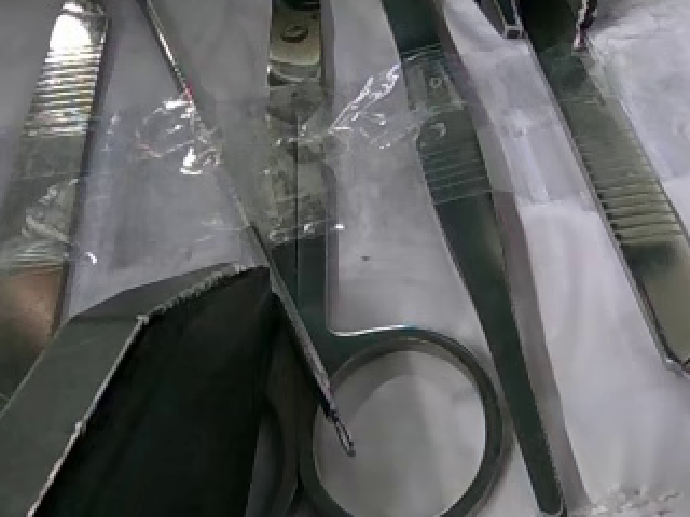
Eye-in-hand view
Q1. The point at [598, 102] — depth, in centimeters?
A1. 13.1 cm

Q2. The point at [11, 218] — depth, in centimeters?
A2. 12.3 cm

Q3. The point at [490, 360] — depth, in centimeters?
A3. 10.5 cm

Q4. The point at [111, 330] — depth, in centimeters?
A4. 7.3 cm

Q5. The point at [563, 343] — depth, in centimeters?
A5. 10.4 cm

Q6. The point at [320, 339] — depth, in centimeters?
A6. 10.8 cm

